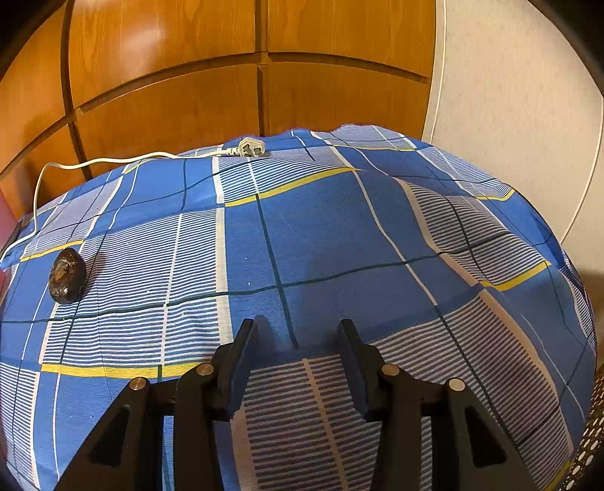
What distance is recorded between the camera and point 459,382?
6.1cm

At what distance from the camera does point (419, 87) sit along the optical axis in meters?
0.37

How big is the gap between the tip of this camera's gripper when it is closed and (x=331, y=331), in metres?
0.02

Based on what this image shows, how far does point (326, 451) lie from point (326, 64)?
0.51 meters

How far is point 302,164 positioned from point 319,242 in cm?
9.6

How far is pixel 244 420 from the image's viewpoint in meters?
0.09

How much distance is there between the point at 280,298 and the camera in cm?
13.9

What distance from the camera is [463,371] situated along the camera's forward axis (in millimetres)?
99

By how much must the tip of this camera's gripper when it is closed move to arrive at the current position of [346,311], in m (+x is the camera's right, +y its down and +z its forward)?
(0.028, -0.008, 0.004)

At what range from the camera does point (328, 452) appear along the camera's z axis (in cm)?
7.7

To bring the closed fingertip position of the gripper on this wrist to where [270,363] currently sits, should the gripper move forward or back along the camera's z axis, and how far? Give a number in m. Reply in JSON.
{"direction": "back", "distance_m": 0.020}

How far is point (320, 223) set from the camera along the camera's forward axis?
0.19 meters

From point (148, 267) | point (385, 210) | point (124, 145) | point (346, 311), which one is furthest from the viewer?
point (124, 145)

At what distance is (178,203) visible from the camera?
0.22 meters

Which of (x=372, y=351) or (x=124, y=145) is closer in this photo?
(x=372, y=351)

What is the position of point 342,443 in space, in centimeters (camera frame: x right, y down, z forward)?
(2.0, 8.1, 7.9)

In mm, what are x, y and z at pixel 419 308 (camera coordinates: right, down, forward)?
(78, 29, 133)

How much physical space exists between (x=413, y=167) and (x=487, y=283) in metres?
0.23

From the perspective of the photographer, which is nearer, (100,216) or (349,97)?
(100,216)

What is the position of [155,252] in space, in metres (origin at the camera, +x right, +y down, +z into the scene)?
(-0.119, -0.009, 0.168)

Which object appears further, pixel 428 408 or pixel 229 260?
pixel 229 260

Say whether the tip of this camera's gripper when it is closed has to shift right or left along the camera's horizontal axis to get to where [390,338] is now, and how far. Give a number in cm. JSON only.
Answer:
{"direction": "right", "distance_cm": 5.2}

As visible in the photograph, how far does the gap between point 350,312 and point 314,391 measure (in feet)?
0.17

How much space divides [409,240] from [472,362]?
0.11 meters

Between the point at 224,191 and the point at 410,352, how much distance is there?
0.714 feet

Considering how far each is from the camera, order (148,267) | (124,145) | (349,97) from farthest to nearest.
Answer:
(349,97) > (124,145) > (148,267)

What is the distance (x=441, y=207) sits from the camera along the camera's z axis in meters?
0.18
